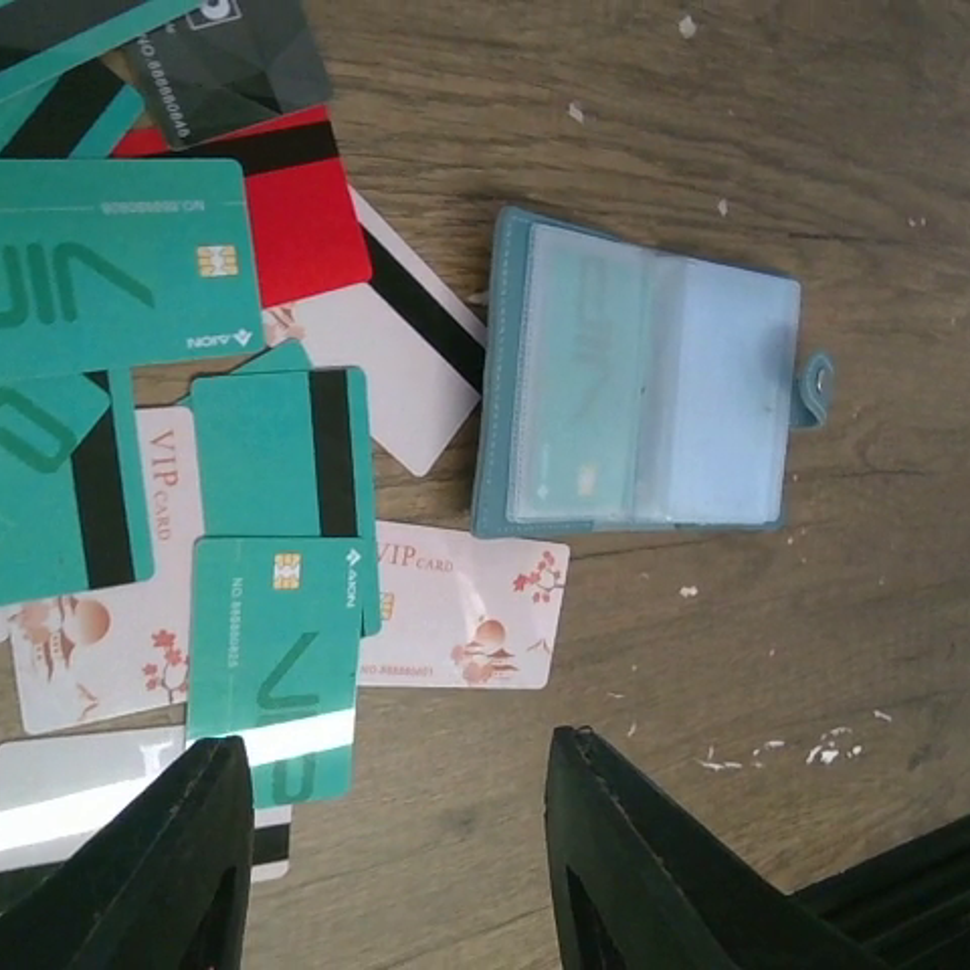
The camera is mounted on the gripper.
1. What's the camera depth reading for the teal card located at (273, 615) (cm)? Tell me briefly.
Around 24.1 cm.
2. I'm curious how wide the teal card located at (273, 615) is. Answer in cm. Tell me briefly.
That'd be about 5.2 cm.
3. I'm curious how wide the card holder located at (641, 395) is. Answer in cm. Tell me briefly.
Just about 10.0 cm.
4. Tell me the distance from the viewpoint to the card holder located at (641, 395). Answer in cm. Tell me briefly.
Its depth is about 28.1 cm.
